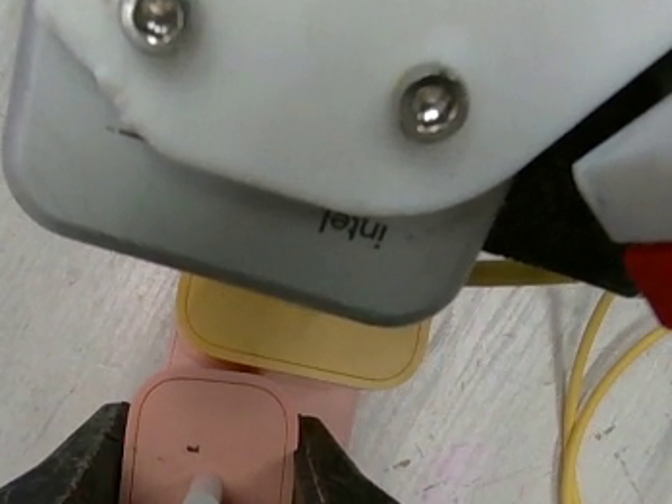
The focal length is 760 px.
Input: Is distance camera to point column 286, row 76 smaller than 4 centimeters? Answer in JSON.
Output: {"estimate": false}
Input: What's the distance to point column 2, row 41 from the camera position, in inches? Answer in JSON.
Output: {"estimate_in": 8.0}
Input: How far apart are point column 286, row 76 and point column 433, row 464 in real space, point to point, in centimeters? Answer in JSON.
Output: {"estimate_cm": 17.3}
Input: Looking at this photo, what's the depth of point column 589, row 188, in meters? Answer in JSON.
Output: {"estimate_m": 0.058}
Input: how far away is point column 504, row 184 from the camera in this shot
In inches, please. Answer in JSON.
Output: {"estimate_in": 2.5}
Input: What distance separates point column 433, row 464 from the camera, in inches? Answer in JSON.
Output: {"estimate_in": 8.2}
